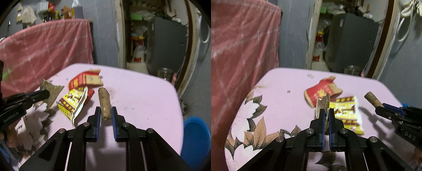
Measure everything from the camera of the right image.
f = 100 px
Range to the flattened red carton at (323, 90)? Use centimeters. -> around 20.6 centimeters
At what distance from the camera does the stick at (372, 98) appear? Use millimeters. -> around 172 millimeters
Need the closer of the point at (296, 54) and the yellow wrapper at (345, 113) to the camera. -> the yellow wrapper at (345, 113)
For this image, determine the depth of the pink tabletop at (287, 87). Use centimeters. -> around 24.0 centimeters
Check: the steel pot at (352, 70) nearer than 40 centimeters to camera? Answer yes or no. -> no
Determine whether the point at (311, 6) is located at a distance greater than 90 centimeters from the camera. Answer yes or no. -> no
